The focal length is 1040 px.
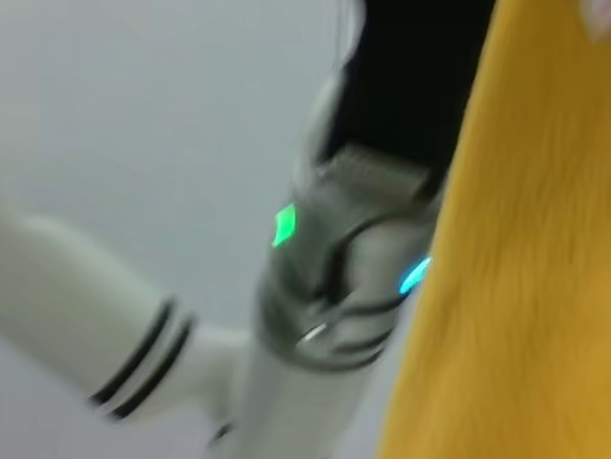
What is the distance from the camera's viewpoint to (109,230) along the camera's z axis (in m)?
0.768

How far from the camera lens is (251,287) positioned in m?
0.774

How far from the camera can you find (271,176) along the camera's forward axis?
0.778 m

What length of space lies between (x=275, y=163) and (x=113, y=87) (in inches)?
5.22

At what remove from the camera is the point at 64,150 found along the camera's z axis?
2.519 feet

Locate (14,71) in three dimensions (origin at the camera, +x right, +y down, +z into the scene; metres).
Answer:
(-0.214, -0.116, 0.767)

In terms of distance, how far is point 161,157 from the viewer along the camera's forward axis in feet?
2.536

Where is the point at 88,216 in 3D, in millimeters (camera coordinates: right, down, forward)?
(-160, -10, 768)

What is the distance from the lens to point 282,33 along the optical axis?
78.1 centimetres

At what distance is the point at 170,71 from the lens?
2.542 ft

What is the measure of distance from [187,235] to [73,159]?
0.101 m

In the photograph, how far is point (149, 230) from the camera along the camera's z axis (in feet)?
2.529

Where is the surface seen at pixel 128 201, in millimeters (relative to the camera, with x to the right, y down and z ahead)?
(-131, -21, 770)

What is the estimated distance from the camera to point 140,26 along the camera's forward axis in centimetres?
77.4

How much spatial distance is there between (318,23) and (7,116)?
0.788ft
